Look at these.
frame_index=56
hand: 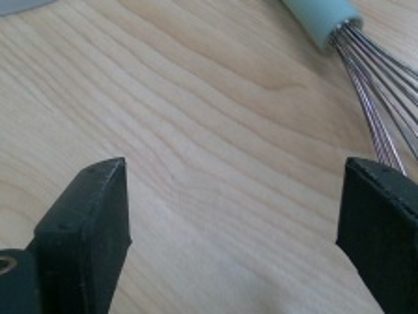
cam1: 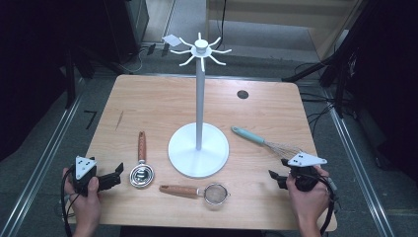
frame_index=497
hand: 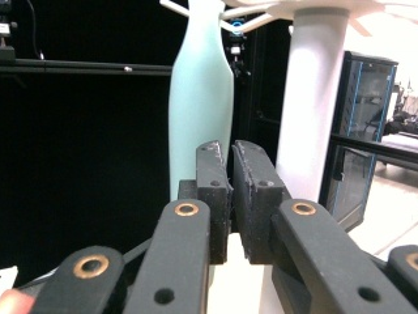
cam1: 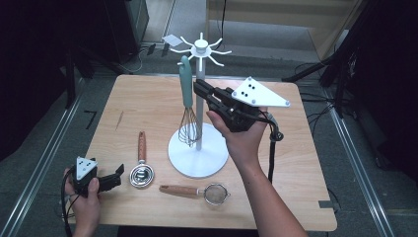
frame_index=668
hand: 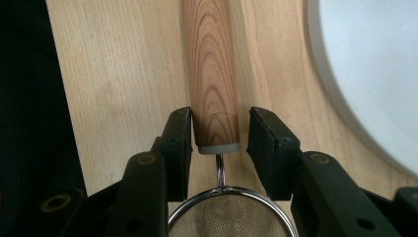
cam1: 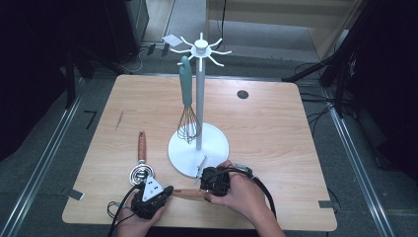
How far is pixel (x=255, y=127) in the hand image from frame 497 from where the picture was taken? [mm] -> 1494
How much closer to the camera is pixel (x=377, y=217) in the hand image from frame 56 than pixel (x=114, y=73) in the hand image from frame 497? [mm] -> 926
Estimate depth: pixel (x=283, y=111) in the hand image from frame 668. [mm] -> 116
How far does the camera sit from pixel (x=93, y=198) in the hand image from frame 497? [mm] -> 1163
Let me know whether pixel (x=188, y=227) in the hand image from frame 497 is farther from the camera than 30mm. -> yes
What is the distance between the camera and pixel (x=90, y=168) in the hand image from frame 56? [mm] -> 98
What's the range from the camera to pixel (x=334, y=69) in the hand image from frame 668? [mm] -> 102
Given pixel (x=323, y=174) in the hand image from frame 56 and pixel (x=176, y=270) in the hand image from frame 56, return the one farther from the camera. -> pixel (x=323, y=174) in the hand image from frame 56
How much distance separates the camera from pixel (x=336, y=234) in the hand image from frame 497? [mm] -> 63
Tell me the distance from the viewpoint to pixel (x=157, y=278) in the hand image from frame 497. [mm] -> 51
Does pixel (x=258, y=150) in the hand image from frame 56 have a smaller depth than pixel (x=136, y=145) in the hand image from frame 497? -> yes
